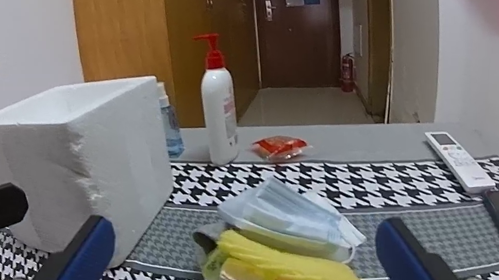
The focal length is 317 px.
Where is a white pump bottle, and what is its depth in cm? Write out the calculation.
Pixel: (219, 112)
Opposite edges: (210, 34), (225, 164)
Apparent span = sqrt((225 - 210)^2 + (164 - 34)^2) = 131 px
Real span: about 20.0 cm
Distance from the camera = focal length * real span / apparent span = 317 * 20.0 / 131 = 48.4 cm
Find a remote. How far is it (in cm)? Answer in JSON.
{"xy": [458, 161], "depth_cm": 37.6}
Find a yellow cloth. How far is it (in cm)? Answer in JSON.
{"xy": [296, 264], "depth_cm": 21.9}
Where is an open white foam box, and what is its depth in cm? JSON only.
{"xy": [84, 159], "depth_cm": 24.2}
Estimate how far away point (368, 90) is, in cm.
282.5
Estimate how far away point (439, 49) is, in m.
1.148
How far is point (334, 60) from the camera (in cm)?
379.2
